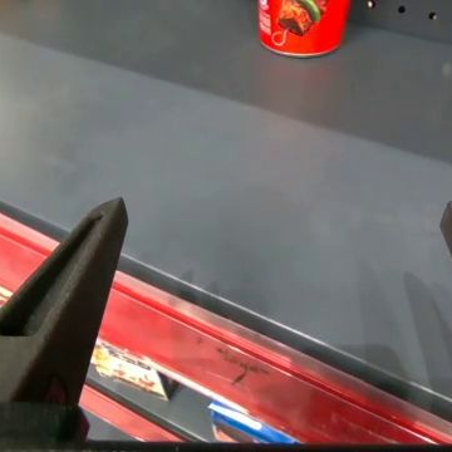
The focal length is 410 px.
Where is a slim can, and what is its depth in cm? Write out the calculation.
Position in the image: (303, 24)
Endpoints: (259, 28), (344, 28)
Size in pixels = 344 - 259 = 85 px
Physical size ~ 6.9 cm
Distance = focal length * physical size / size in pixels = 410 * 6.9 / 85 = 33.3 cm
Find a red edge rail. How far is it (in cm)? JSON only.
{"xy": [312, 401], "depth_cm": 16.8}
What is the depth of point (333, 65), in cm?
31.6
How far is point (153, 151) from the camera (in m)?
0.25
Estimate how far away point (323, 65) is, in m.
0.32
